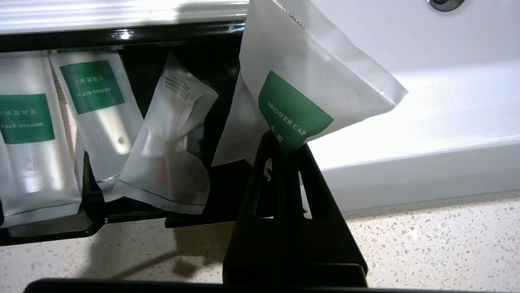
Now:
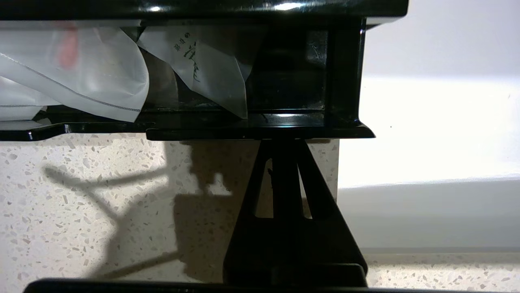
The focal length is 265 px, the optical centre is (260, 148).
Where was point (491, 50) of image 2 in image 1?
[412, 50]
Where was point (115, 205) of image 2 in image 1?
hidden
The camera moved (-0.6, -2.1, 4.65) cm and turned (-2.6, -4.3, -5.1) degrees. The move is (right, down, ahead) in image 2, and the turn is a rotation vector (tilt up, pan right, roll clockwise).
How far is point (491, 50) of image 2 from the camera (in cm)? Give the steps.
Match in image 1: (412, 50)
Lens distortion: small
Without the rotation = (412, 50) rotated by (2.6, 4.3, 5.1) degrees = (452, 47)
Disparity in x = 452 - 491 = -39 px
Pixels from centre = 452 - 260 = 192 px
Depth = (focal length · move right - pixels from centre · move ahead) / disparity = (265 · (-0.6) - 192 · 4.65) / (-39) = (-159 - 892.8) / (-39) = -1051.8 / (-39) = 27.0 cm
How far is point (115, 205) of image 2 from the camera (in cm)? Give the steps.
Match in image 1: hidden, so can't triangulate
Depth by eye ≈ 17.3 cm
